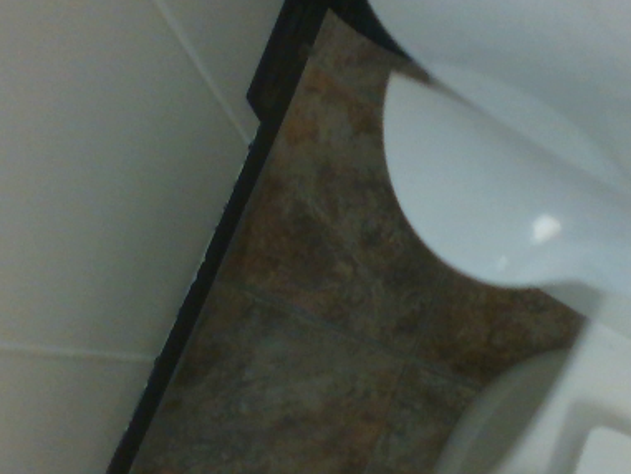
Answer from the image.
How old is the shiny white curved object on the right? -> Can't tell from the photo
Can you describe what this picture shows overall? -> It is a tilted, dim and slightly blurry view of a room with a mottled brown tiled floor. A pale wall with visible seams is on the left, edged by a black strip. Glossy white objects with curved edges fill much of the right side.
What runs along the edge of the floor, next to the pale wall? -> A dark strip of trim
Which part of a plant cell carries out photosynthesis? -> The chloroplast
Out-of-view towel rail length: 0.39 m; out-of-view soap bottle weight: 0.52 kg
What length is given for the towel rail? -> The towel rail's length is given as 0.39 m.
Now determine: the floor at pixel (302, 367) or the point at pixel (517, 207), which is farther from the camera? -> the floor
